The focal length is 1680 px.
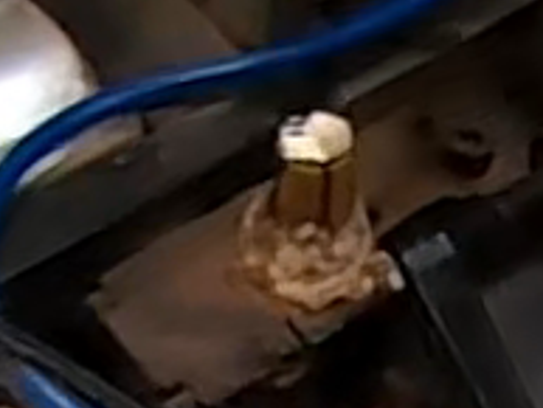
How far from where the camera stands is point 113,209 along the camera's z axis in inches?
13.67

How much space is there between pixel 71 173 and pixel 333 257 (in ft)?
0.19

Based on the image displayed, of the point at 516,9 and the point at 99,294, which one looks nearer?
the point at 99,294

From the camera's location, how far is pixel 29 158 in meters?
0.34

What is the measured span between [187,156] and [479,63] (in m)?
0.13

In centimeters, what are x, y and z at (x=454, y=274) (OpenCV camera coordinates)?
(4.1, 1.6, 37.5)

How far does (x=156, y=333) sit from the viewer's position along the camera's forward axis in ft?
1.11

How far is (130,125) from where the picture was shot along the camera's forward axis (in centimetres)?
35.1

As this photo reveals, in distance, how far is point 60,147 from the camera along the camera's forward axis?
34.6cm

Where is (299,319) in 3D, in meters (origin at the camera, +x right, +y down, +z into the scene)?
(0.006, 0.024, 0.345)

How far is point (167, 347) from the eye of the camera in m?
0.34

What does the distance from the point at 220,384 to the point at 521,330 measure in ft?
0.32

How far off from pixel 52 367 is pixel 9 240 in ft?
0.12

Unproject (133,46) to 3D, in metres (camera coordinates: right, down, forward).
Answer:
(-0.030, -0.034, 0.363)

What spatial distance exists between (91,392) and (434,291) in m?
0.09

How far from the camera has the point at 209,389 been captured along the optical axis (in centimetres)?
33.3

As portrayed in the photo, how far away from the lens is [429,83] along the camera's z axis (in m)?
0.45

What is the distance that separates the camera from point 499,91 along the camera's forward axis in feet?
1.49

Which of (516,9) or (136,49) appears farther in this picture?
(516,9)
